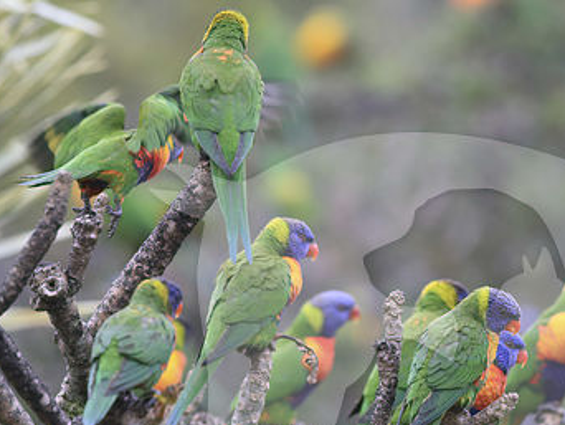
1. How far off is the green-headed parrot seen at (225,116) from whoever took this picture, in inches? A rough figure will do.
63 in
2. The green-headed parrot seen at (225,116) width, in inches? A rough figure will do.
3 in
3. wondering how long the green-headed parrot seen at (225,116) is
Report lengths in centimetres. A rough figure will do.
26 cm
